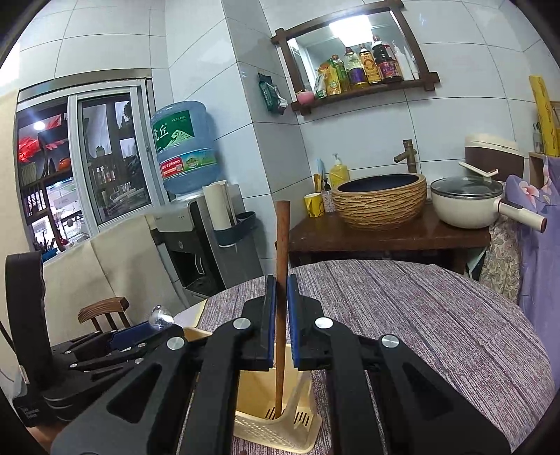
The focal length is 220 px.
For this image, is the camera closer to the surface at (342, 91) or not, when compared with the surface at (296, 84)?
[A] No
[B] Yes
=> [B] Yes
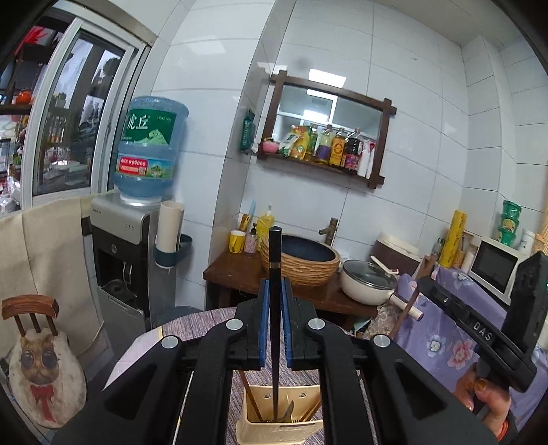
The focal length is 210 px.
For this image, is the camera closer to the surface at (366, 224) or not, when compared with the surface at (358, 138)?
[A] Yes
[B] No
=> [B] No
